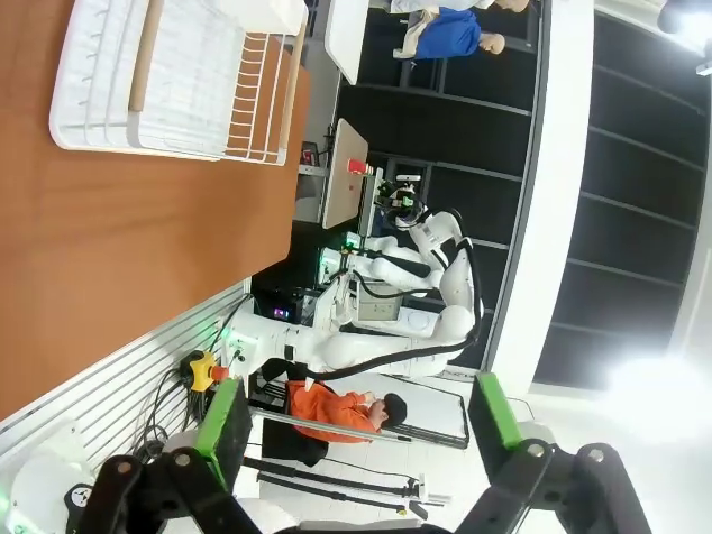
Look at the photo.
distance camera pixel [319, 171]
2.15 metres.
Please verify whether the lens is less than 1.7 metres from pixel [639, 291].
No.
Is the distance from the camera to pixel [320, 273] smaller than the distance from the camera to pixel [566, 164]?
Yes.
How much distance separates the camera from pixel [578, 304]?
4.25 metres.
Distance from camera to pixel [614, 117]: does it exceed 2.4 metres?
Yes.
